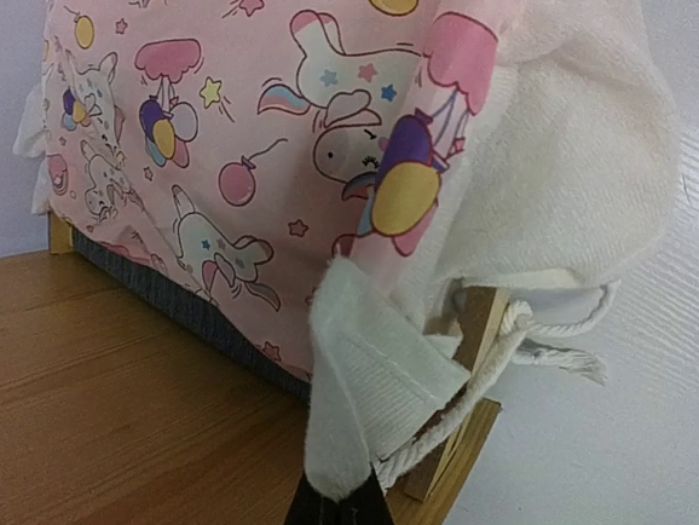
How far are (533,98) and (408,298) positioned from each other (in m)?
0.06

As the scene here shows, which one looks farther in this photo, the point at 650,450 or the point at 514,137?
the point at 650,450

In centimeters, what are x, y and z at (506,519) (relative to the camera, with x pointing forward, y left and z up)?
(23.1, -10.8, -17.6)

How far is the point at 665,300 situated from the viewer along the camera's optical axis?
0.556ft

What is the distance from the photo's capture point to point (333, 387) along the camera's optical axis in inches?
3.01

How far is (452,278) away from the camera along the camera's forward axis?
117mm

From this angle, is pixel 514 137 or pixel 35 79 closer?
pixel 514 137

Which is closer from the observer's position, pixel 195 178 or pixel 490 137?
pixel 490 137

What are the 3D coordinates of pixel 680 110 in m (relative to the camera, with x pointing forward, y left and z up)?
(0.151, -0.167, 0.076)

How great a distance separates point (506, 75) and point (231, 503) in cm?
18.6

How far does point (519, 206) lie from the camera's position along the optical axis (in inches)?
3.95

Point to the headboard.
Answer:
(90,390)

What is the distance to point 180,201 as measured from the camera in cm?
17.5

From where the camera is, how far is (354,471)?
7.3cm

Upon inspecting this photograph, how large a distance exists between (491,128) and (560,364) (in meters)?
0.16

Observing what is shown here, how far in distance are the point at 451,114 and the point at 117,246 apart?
0.26 metres

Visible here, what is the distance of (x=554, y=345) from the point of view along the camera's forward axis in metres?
0.20

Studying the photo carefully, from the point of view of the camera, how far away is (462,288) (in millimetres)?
123
